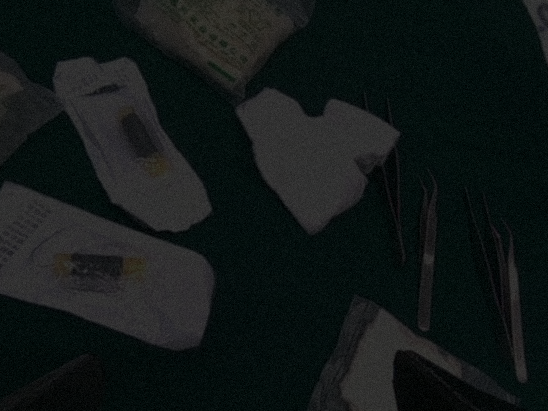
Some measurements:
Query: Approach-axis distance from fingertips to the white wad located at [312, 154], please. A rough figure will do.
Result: 0.18 m
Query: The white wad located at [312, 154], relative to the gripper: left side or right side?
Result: Right
